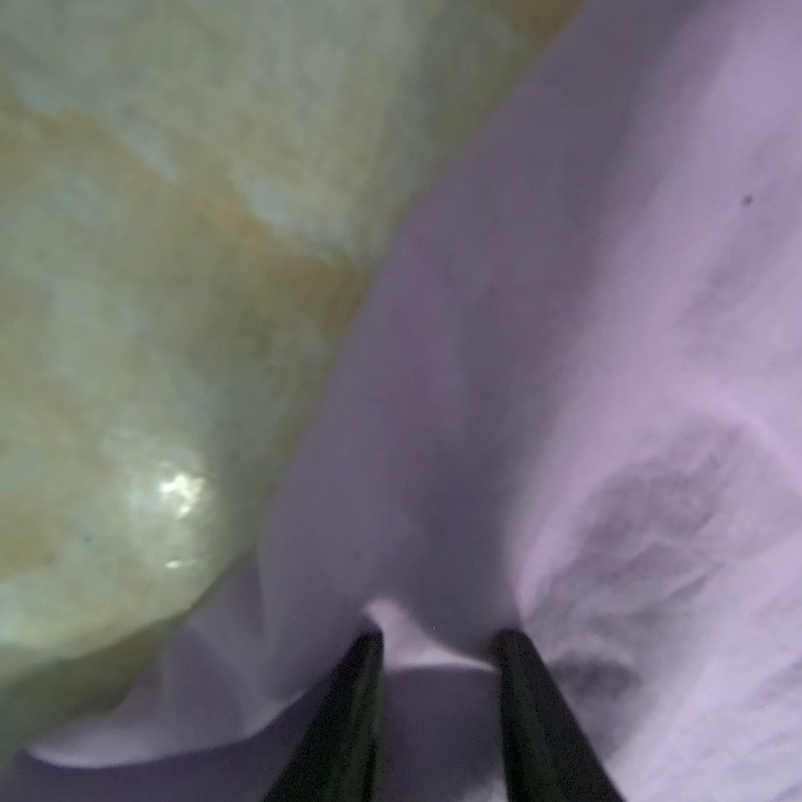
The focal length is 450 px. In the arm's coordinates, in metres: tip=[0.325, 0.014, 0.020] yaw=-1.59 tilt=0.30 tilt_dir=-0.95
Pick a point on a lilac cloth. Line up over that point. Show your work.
Lilac cloth: pixel (686, 430)
Where the gripper would land: (454, 648)
Offset right in the image ≈ 0.049 m
Offset up in the image ≈ 0.044 m
Image right, in the arm's axes = (cos(yaw), sin(yaw)) = (cos(-1.59), sin(-1.59)) = (-0.019, -1.000)
Image up, in the arm's axes = (-sin(yaw), cos(yaw)) = (1.000, -0.019)
Move = offset right × image right + offset up × image up = 0.049 × (-0.019, -1.000) + 0.044 × (1.000, -0.019) = (0.043, -0.050) m
Goal = tip + move = (0.325, 0.014) + (0.043, -0.050) = (0.368, -0.036) m
Length of the move = √(0.043² + (-0.050)²) = 0.066 m
Already lined up (within 0.02 m)? 0.066 ≥ 0.02, so no
